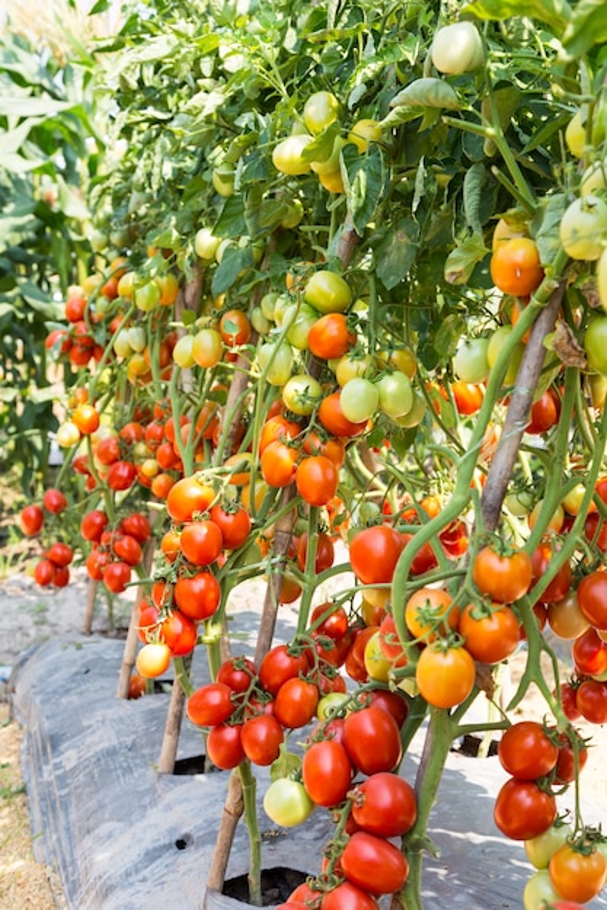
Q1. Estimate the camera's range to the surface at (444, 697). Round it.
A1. 39 in

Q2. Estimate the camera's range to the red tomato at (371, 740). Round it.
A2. 43 in

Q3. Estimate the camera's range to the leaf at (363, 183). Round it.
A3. 47 in

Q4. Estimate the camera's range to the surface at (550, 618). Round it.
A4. 46 in

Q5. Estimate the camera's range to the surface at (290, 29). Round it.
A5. 53 in

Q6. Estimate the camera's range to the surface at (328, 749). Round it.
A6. 44 in

